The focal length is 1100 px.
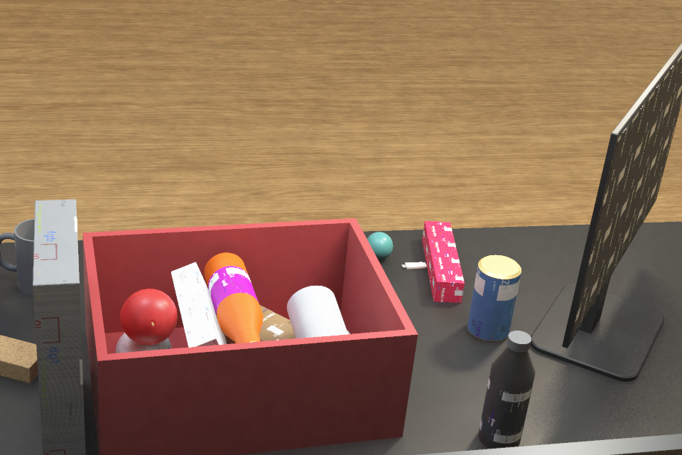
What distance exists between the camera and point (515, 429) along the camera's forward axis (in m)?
1.462

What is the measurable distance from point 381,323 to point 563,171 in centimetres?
225.3

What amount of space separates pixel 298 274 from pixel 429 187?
1834 millimetres

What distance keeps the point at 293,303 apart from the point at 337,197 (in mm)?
1857

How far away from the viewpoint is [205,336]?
1.393 metres

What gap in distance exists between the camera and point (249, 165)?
347.4 cm

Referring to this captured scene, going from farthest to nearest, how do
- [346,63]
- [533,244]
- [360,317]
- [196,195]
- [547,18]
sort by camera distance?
[547,18] → [346,63] → [196,195] → [533,244] → [360,317]

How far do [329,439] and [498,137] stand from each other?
2507 mm

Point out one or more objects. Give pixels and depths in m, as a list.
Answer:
- plug [414,265]: 1.865 m
- box [442,262]: 1.814 m

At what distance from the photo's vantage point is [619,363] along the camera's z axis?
5.452ft

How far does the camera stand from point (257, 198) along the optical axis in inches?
129.49

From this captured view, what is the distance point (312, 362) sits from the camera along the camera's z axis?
1382 mm

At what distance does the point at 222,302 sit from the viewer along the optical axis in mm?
1479

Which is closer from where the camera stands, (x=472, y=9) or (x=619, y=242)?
(x=619, y=242)

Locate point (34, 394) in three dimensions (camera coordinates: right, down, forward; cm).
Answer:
(-41.7, 22.7, 149.5)

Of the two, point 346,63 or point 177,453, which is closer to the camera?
point 177,453

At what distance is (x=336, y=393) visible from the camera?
1418 mm

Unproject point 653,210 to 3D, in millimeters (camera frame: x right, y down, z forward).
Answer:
(980, -55, 3452)
